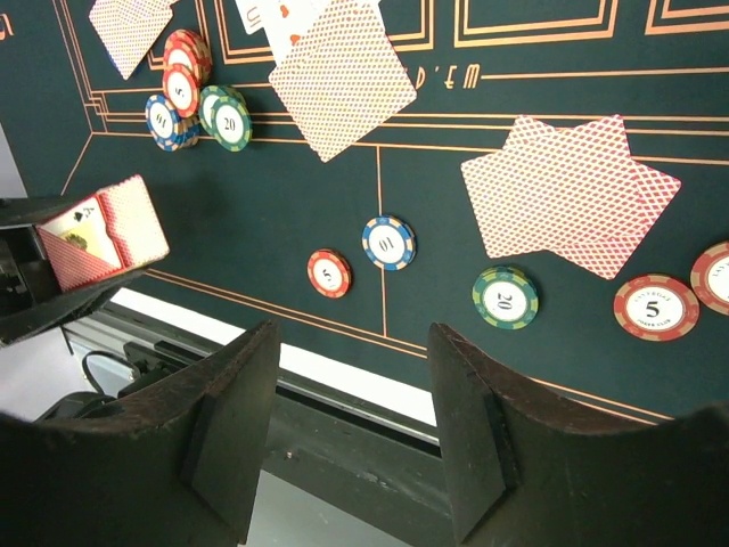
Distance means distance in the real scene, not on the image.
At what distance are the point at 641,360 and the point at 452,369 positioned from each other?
0.208m

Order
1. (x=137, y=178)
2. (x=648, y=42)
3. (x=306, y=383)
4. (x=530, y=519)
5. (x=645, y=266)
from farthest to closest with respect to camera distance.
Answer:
(x=306, y=383) > (x=137, y=178) > (x=645, y=266) > (x=648, y=42) > (x=530, y=519)

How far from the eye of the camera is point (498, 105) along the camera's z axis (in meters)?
0.247

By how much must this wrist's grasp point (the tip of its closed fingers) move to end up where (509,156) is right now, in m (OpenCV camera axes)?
(0.087, -0.084, 0.105)

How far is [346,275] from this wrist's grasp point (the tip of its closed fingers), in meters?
0.198

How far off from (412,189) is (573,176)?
0.320ft

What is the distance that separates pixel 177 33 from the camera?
33.5 centimetres

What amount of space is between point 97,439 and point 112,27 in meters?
0.448

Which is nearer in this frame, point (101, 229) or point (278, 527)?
point (101, 229)

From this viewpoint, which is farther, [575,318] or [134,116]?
[134,116]

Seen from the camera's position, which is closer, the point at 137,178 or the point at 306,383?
the point at 137,178

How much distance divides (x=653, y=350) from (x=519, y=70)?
0.174m

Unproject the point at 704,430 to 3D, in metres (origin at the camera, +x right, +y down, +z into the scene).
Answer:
(0.027, 0.013, 0.035)

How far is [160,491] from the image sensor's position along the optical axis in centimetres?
6.1

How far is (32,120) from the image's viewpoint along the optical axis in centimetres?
52.4

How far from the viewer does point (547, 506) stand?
0.199ft

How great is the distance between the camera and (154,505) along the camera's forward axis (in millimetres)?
62

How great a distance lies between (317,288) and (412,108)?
0.536ft

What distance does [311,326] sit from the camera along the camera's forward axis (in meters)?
0.403

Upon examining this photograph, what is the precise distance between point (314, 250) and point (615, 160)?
8.64 inches

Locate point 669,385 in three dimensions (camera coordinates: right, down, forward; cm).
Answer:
(17.8, 6.6, 25.6)

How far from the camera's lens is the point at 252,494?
113 mm

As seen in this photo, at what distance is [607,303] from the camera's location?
0.845 ft

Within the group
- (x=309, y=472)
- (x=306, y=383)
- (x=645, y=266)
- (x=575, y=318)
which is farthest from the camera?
(x=309, y=472)

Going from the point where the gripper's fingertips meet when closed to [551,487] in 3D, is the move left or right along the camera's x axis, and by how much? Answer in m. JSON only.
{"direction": "right", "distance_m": 0.027}

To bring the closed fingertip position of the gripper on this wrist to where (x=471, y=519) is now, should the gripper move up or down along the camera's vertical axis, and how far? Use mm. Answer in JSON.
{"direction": "down", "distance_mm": 32}

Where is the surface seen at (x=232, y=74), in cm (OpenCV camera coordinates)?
(-9.8, -15.0, 33.8)
